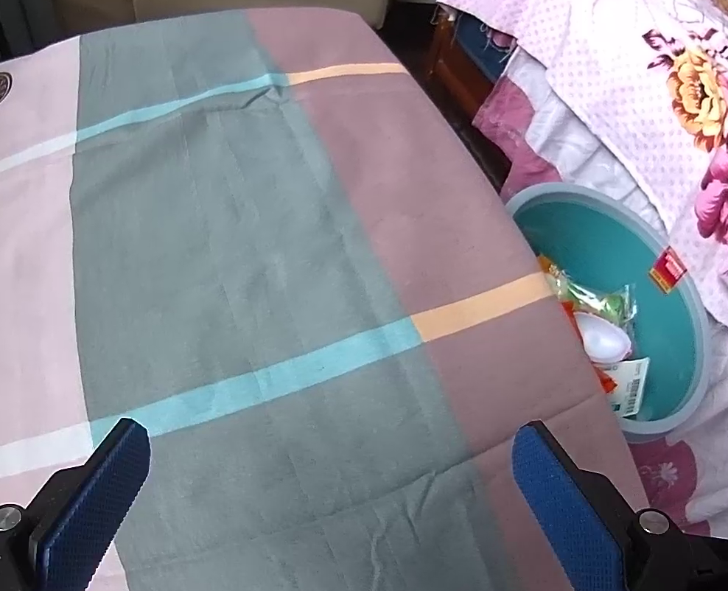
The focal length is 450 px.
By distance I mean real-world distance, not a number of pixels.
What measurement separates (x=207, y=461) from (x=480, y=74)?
31.32 inches

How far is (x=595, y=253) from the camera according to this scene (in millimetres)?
426

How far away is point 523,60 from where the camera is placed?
57.9cm

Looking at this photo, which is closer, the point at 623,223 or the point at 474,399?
the point at 474,399

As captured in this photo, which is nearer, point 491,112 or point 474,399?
point 474,399

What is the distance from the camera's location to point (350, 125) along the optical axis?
0.919 feet

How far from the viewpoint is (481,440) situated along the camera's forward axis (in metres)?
0.192

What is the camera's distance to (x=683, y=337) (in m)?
0.348

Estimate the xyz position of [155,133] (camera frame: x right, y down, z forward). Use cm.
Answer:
(-13.2, -10.5, 25.4)

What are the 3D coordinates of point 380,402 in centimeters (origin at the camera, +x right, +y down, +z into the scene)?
(0.8, 4.7, 19.3)

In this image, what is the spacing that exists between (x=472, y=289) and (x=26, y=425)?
0.759 ft

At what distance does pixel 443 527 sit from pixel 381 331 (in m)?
0.094

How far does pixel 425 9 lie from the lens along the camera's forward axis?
1295 millimetres

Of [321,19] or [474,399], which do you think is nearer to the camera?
[474,399]

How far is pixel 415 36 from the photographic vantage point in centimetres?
127.5

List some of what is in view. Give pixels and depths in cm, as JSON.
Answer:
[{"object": "teal bin", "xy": [687, 339], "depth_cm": 34.1}, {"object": "desk", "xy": [208, 280], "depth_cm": 21.0}]

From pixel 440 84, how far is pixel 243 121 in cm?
79.1

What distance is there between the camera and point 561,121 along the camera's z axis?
21.18 inches
